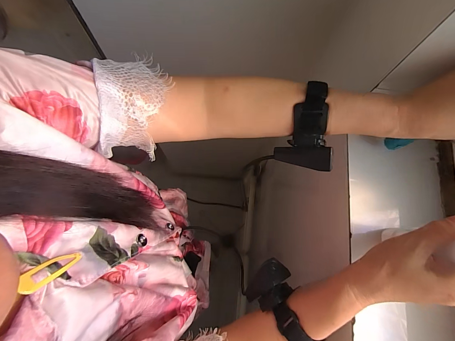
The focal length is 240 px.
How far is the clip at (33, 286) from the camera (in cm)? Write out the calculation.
Edge pixels: (17, 291), (80, 253)
Actual size ~ 5.2 cm
Apparent size = sqrt((80 - 17)**2 + (291 - 253)**2) = 74 px
Distance from the camera = focal length * actual size / apparent size = 240 * 5.2 / 74 = 16.9 cm
